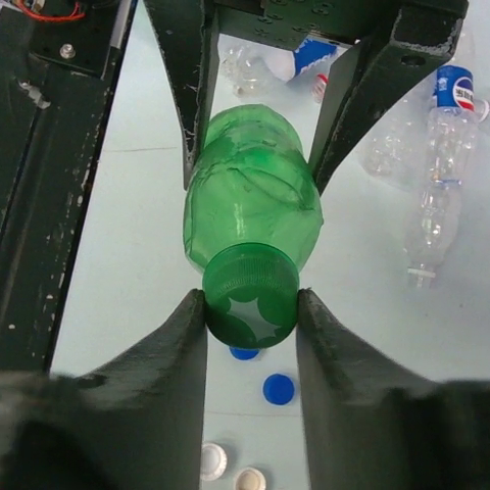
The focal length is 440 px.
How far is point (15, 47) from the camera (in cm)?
42.9
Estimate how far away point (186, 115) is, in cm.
18.7
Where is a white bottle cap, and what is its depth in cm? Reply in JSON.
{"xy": [213, 456], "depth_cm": 41.1}
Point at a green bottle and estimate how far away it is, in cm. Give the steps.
Pixel: (252, 199)
Opposite edges: (185, 209), (314, 243)
Size in the image = √((314 − 185)² + (243 − 209)²) = 133 px
Physical size ≈ 5.2 cm
Depth = focal length × physical size / size in the image = 440 × 5.2 / 133 = 17.2 cm
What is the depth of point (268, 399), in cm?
43.8
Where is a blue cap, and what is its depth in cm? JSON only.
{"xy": [279, 390], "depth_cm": 43.9}
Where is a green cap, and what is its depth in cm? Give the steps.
Pixel: (249, 275)
Opposite edges: (251, 243), (251, 348)
Size in the image = 348 − 243 = 105 px
Physical size ≈ 3.2 cm
Depth = focal length × physical size / size in the image = 440 × 3.2 / 105 = 13.4 cm
